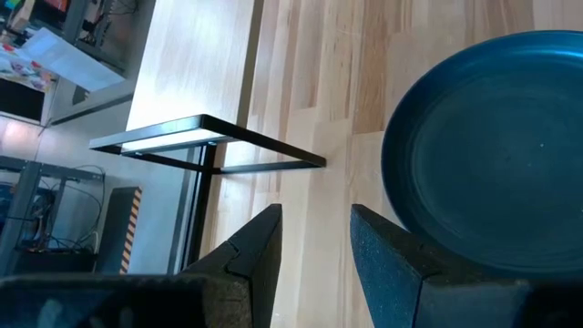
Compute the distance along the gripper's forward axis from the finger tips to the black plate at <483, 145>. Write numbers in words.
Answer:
fifteen centimetres
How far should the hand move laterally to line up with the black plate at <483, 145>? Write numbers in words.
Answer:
sixteen centimetres to the right
